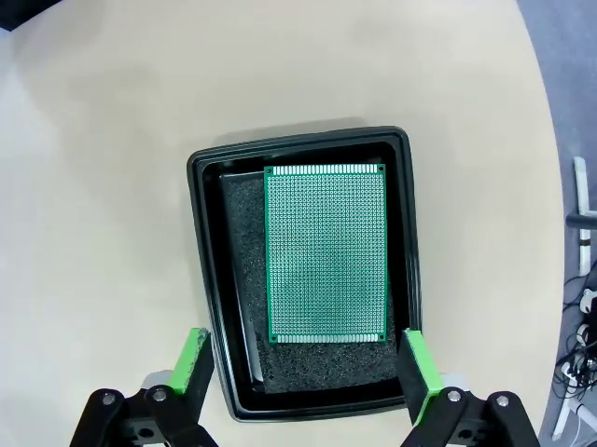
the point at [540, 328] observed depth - 23.4 cm.
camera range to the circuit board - 22.1 cm.
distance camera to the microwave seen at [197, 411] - No microwave in view.
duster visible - No.
